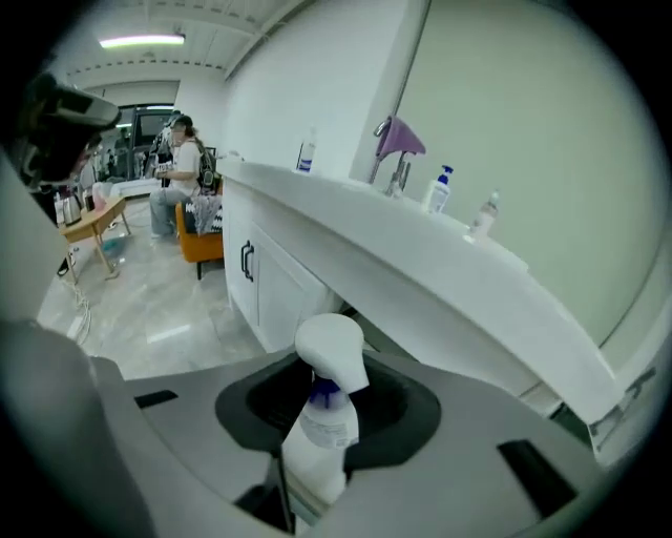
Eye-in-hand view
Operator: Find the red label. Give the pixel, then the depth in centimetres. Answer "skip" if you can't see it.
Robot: skip
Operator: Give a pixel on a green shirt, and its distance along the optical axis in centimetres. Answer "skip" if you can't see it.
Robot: skip
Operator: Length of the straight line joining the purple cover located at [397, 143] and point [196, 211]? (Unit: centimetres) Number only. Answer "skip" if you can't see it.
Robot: 104.0
